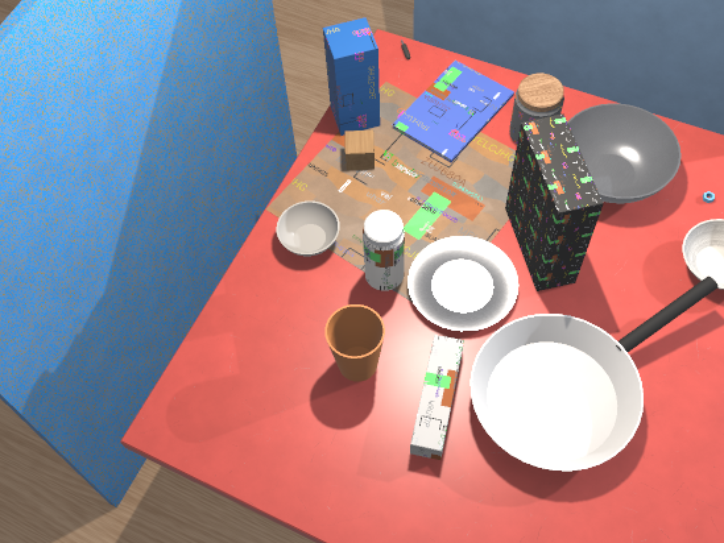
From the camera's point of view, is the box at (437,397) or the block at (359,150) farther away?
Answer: the block
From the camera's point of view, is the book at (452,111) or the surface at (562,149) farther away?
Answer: the book at (452,111)
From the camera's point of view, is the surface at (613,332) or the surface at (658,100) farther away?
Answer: the surface at (658,100)
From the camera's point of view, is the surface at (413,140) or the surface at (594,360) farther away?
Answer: the surface at (413,140)
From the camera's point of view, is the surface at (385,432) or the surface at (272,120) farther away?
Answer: the surface at (272,120)
